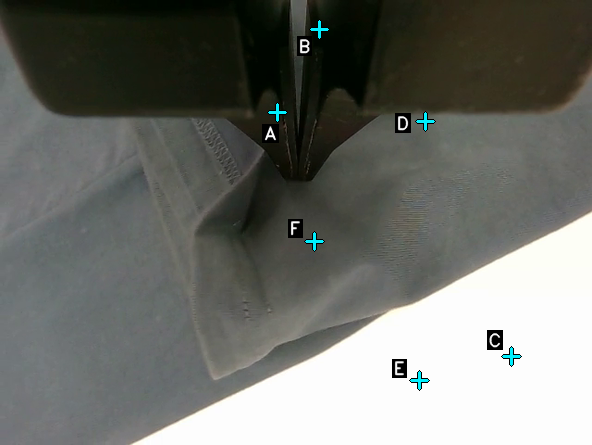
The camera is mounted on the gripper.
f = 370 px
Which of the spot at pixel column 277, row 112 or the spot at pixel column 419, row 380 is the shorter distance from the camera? the spot at pixel column 277, row 112
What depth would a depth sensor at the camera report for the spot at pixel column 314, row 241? 4.9 inches
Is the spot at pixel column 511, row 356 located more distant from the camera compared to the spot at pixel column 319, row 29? yes
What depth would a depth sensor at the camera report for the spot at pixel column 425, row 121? 5.7 inches
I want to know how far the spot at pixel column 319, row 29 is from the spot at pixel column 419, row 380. 4.5 inches
